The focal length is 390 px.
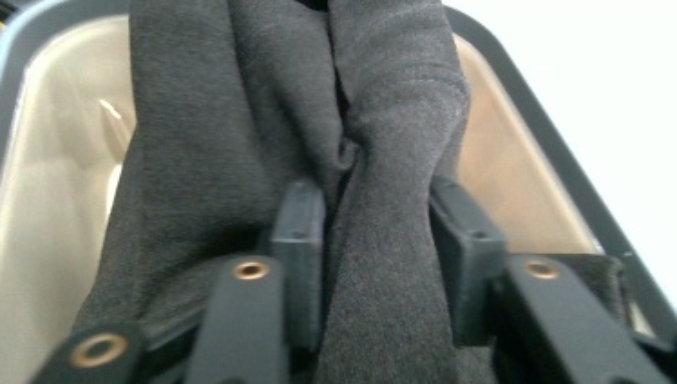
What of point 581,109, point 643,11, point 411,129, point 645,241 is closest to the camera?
point 411,129

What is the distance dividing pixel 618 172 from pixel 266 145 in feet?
0.914

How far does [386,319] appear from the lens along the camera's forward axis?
0.232 ft

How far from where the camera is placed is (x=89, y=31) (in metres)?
0.146

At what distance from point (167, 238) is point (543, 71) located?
1.091ft

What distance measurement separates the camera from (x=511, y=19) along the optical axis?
1.174ft

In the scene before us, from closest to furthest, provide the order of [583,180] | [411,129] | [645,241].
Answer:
1. [411,129]
2. [583,180]
3. [645,241]

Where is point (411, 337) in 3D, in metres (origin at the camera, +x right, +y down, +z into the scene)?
(0.013, 0.025, 0.069)

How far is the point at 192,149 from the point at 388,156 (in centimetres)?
4.7

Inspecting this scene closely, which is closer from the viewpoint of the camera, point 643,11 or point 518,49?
point 518,49

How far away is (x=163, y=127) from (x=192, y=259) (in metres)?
0.033

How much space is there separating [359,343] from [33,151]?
0.129 metres

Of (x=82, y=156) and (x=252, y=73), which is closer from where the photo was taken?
(x=252, y=73)

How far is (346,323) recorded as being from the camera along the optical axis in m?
0.071

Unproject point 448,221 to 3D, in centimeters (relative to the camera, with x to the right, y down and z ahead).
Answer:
(2.2, 0.6, 8.0)

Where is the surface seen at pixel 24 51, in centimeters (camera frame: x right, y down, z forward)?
(-10.6, -4.7, 12.8)

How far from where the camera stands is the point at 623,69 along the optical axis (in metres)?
0.348

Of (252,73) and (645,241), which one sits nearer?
(252,73)

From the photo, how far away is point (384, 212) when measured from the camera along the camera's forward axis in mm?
79

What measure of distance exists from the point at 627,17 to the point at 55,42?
0.492m

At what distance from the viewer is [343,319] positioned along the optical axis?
0.072 meters

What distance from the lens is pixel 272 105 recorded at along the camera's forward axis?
0.105 metres

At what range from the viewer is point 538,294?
0.209ft
